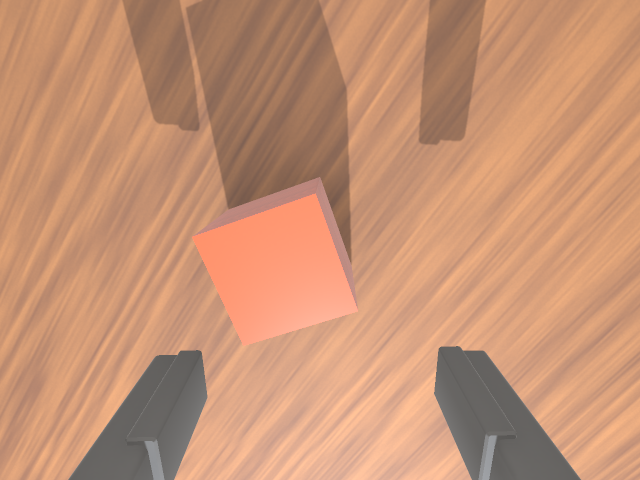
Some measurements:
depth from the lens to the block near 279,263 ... 10.1cm
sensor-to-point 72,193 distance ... 13.5cm
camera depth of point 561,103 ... 12.1cm
